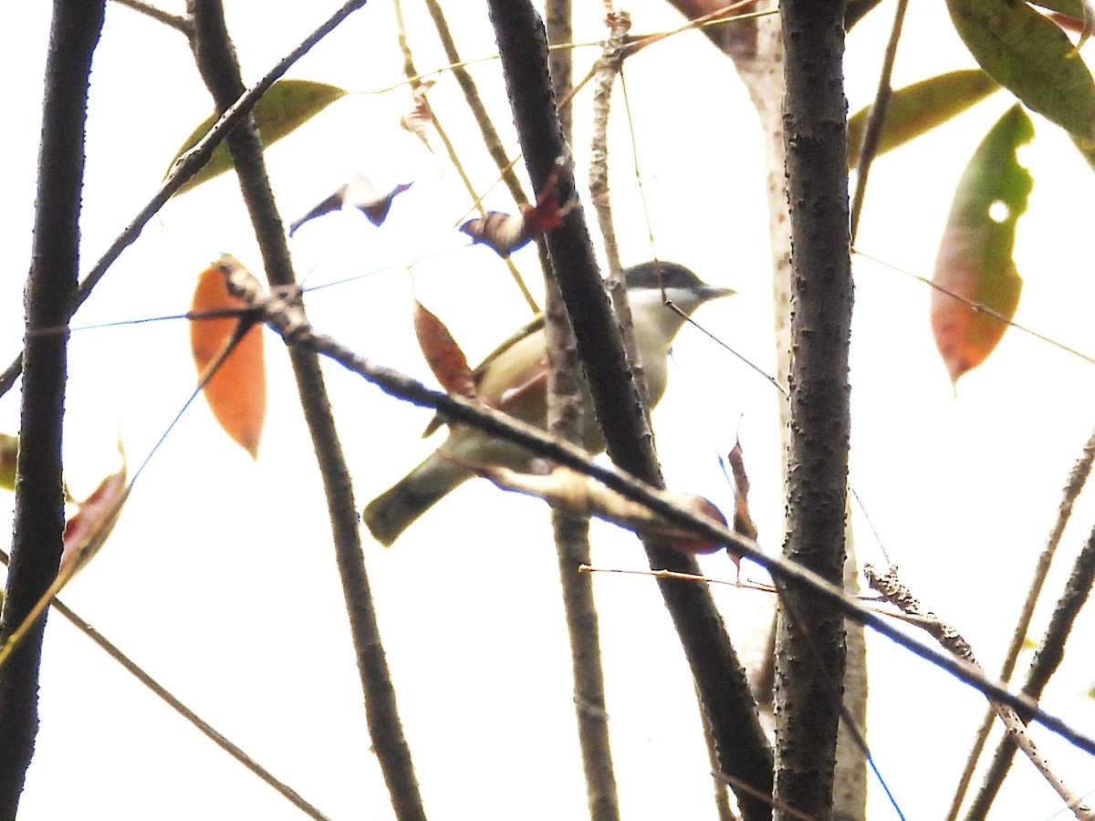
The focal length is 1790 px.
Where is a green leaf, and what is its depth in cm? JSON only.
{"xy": [981, 247], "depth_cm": 55.2}
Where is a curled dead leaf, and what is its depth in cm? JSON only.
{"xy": [236, 366], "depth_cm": 53.6}
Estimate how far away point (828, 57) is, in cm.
40.9
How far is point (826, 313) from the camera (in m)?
0.41
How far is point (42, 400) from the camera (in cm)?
39.6
